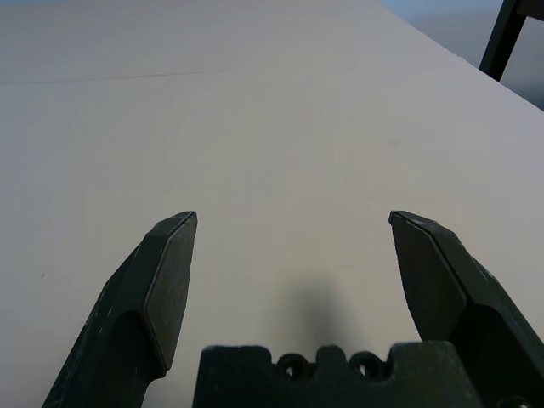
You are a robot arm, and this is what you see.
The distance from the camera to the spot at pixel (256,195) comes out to 23.1 cm.
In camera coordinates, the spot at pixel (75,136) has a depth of 31.8 cm.
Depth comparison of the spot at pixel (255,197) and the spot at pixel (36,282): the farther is the spot at pixel (255,197).
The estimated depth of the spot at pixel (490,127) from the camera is 28.7 cm.
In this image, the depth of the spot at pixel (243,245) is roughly 19.6 cm.
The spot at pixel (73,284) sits 18.0 cm from the camera.
